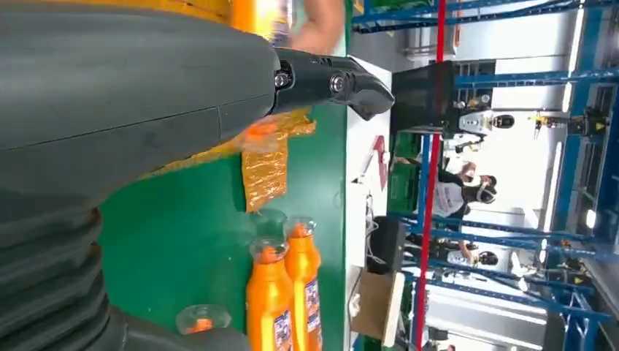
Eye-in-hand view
[INFO] the point at (260, 156) depth value: 49.3 centimeters
[INFO] the point at (286, 148) depth value: 55.7 centimeters
[INFO] distance between the point at (260, 156) and the point at (286, 148): 7.5 centimeters
